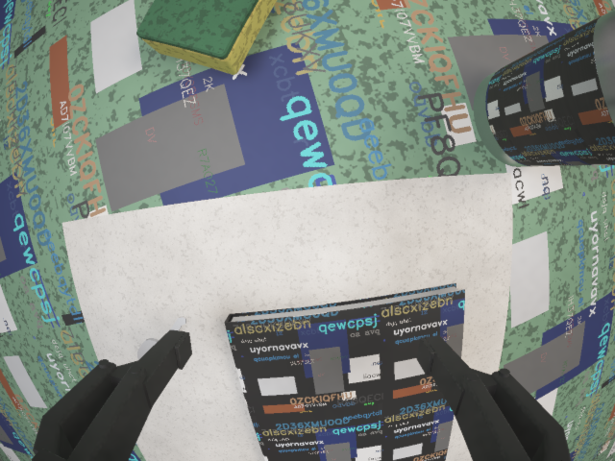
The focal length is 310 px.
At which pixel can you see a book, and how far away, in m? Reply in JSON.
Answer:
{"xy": [348, 376], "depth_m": 0.172}

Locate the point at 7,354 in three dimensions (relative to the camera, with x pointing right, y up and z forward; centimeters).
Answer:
(-30.9, -12.8, 19.3)

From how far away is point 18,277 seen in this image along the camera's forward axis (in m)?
0.179

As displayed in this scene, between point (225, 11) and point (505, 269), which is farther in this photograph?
point (505, 269)

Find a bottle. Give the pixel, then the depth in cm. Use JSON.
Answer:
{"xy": [553, 102], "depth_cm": 9.2}

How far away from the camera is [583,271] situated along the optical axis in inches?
6.96

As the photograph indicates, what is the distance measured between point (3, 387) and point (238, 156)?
0.390 metres

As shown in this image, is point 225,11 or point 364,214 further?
point 364,214

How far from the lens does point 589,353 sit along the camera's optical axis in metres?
0.190

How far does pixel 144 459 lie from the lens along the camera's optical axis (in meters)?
0.206

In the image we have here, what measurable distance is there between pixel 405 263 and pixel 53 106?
266mm

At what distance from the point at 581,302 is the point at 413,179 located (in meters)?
0.189

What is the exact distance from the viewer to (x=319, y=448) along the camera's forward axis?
0.182 metres

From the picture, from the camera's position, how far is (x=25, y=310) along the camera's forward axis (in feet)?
0.603

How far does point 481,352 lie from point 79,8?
0.395 metres

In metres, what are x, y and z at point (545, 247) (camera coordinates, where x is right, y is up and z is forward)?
(0.168, -0.012, 0.174)

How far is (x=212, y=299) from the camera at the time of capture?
17.8cm

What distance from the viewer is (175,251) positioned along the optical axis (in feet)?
0.570
